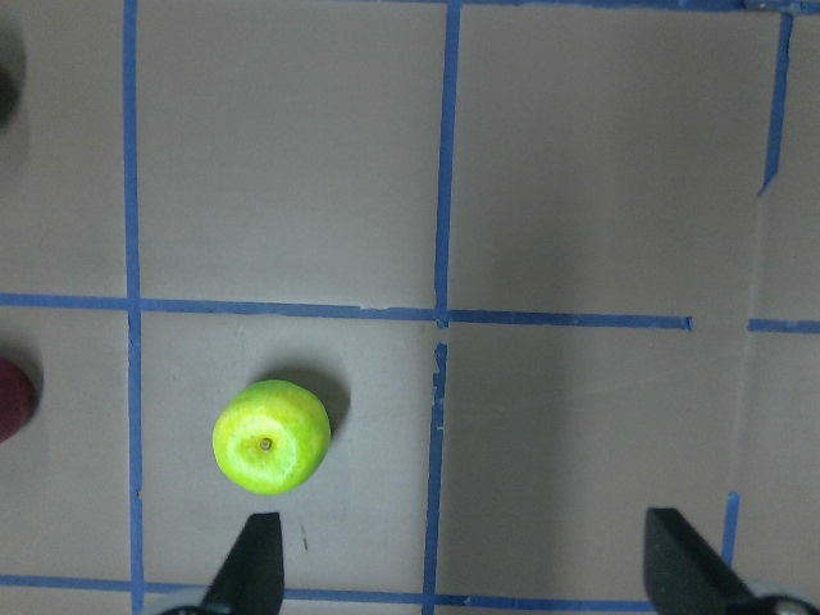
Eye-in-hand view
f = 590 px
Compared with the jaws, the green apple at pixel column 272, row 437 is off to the left.
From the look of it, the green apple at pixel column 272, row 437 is 408 mm from the camera.
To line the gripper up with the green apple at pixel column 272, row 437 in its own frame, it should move 111 mm left and 58 mm down.
